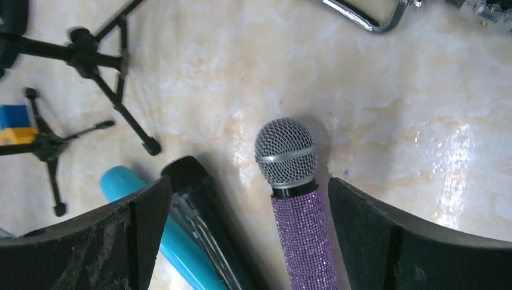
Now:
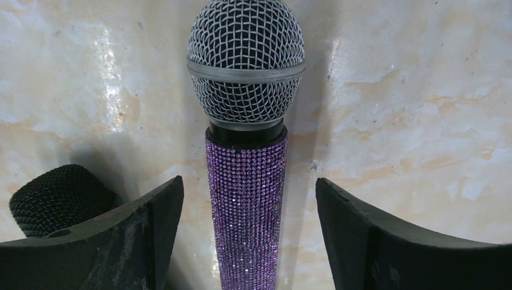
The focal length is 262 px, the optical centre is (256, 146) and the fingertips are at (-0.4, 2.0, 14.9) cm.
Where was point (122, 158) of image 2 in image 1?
[222, 157]
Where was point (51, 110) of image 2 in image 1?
[193, 127]
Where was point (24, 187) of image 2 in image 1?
[165, 167]
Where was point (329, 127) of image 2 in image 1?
[355, 140]
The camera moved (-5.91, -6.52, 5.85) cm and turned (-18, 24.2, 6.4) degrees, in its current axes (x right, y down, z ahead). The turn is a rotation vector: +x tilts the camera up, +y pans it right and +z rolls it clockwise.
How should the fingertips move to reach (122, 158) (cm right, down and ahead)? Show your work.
In image 1: (222, 157)
Lens distortion: small
With the camera's turn undone = (222, 157) rotated by (18, -24.2, -6.4) degrees = (87, 78)
Shift in y = 78 - 158 = -80 px
Pixels from centre = 78 - 146 = -68 px
Depth = (focal length × move down - pixels from centre × move ahead) / shift = (262 × (-6.52) - (-68) × 5.85) / (-80) = (-1708.24 - (-397.8)) / (-80) = -1310.44 / (-80) = 16.4 cm
Right of the camera = (x - centre x) × depth / focal length = (122 - 256) × 16.4 / 262 = -8.4 cm
Down from the camera = (y - centre y) × depth / focal length = (158 - 146) × 16.4 / 262 = 0.8 cm
From the fingertips = (right, down, depth) - fingertips = (-8.4, 0.8, 16.4) - (-0.4, 2.0, 14.9) = (-8.0, -1.2, 1.5) cm
Between the fingers? no
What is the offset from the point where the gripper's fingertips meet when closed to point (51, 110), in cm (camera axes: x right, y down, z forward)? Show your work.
In image 1: (193, 127)
Lens distortion: small
With the camera's turn undone = (193, 127) rotated by (18, -24.2, -6.4) degrees = (32, 40)
Shift in y = 40 - 110 = -70 px
Pixels from centre = 40 - 146 = -106 px
Depth = (focal length × move down - pixels from centre × move ahead) / shift = (262 × (-6.52) - (-106) × 5.85) / (-70) = (-1708.24 - (-620.1)) / (-70) = -1088.14 / (-70) = 15.5 cm
Right of the camera ≈ -12.3 cm
Down from the camera ≈ -2.2 cm
From the fingertips = (right, down, depth) - fingertips = (-12.3, -2.2, 15.5) - (-0.4, 2.0, 14.9) = (-11.9, -4.2, 0.6) cm
Between the fingers? no
